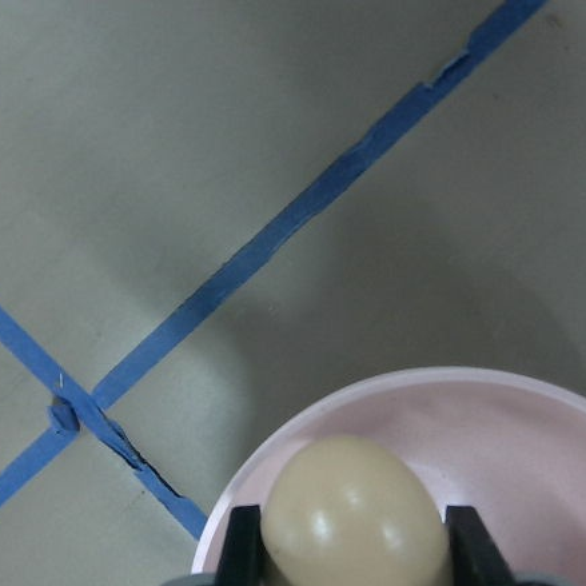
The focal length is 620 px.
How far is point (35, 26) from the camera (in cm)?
21.9
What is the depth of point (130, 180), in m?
0.226
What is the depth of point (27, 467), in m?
0.243
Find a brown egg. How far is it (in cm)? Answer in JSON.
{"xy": [355, 537], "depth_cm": 14.0}
